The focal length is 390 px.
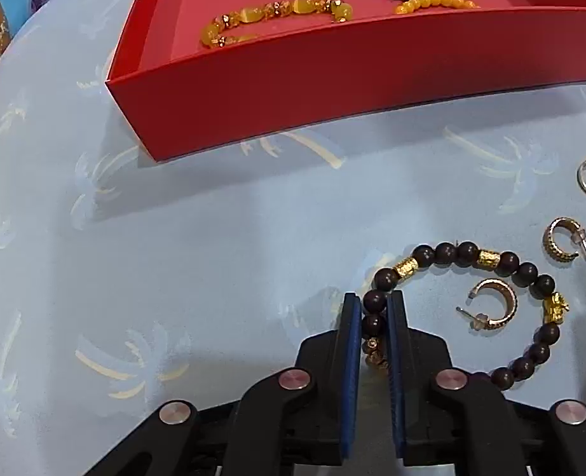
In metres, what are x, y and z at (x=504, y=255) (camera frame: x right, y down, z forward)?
(0.073, 0.007, 0.123)

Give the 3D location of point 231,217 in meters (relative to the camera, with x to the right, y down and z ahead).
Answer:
(-0.024, -0.008, 0.151)

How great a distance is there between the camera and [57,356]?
5.36 inches

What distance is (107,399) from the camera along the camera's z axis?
0.415 feet

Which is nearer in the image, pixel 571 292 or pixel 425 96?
pixel 571 292

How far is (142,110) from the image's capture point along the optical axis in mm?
138

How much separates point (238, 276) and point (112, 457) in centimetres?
8.7

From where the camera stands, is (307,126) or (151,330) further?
(307,126)

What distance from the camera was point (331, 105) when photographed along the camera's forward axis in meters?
0.15

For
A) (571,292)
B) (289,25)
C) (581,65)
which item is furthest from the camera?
(289,25)

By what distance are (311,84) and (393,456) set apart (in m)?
0.13

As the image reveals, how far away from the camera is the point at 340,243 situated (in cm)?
13.9

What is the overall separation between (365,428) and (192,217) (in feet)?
0.33

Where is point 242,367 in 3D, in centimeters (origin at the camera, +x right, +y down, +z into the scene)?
(-1.8, 4.3, 12.6)

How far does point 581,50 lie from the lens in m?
0.13

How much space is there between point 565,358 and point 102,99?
0.835 feet

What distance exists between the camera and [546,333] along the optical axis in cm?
10.9

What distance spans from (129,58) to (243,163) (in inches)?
2.69

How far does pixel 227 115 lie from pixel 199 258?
0.06m

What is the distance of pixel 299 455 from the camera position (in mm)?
68

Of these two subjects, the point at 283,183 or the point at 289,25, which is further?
the point at 289,25

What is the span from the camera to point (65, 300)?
0.15 meters

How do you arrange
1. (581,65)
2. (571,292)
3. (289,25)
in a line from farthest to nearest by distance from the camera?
1. (289,25)
2. (581,65)
3. (571,292)
